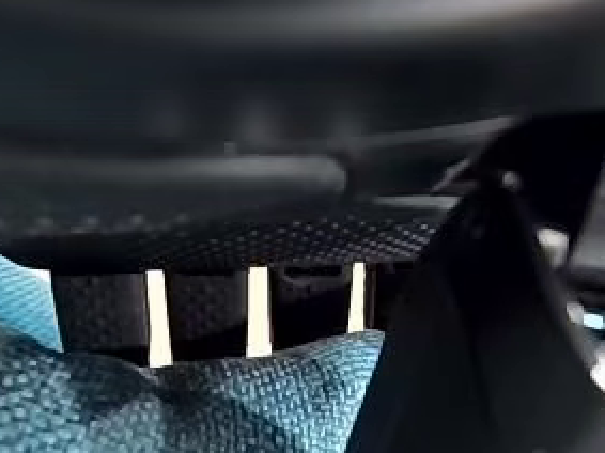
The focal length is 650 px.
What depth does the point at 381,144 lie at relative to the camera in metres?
0.065

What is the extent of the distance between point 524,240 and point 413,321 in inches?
0.58

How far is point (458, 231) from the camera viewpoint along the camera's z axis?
0.221 feet

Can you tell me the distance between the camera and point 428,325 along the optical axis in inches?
2.63

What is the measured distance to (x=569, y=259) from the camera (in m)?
0.064

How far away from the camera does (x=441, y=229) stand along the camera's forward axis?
7.1cm

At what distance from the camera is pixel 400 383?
0.225ft

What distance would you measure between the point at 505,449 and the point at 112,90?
0.153ft

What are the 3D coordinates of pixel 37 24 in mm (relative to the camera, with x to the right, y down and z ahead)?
(-21, -15, 52)

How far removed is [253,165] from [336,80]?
0.014 metres

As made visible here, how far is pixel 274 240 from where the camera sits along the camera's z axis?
0.275ft

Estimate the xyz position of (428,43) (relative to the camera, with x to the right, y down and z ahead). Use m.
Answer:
(0.010, -0.014, 0.055)

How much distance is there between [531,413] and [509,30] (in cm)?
3.1

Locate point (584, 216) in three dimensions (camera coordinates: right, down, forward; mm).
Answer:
(26, -1, 64)

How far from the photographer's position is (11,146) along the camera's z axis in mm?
61

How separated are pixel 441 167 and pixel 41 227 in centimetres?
4.6

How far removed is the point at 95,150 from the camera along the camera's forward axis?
0.205 feet
